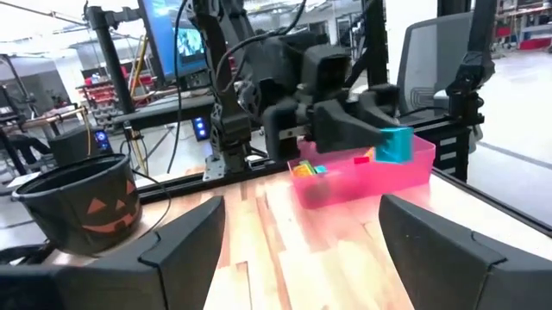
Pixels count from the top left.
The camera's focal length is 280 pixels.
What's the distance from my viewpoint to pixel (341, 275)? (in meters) 0.337 meters
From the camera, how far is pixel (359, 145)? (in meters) 0.276 meters
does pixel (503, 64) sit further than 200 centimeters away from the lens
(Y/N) Y
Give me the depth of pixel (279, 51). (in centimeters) 35.9 centimeters
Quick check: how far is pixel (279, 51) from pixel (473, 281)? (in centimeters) 34.2 centimeters
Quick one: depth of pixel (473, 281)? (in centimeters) 6.2 centimeters
